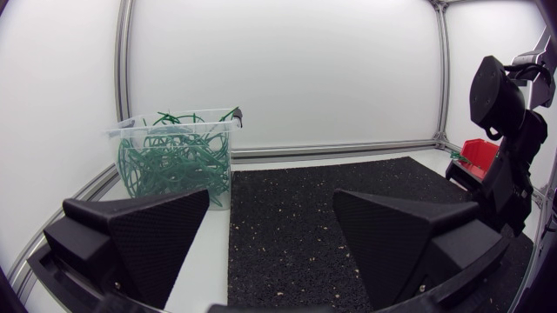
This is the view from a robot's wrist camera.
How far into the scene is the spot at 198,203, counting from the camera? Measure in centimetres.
Roughly 9.2 centimetres
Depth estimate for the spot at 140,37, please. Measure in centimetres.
Roughly 47.9 centimetres
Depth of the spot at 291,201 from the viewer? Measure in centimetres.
Roughly 37.7 centimetres
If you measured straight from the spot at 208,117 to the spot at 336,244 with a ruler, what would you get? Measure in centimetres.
Roughly 38.8 centimetres
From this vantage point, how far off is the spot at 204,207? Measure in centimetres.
Roughly 9.8 centimetres
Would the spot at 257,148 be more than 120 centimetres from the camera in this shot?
No
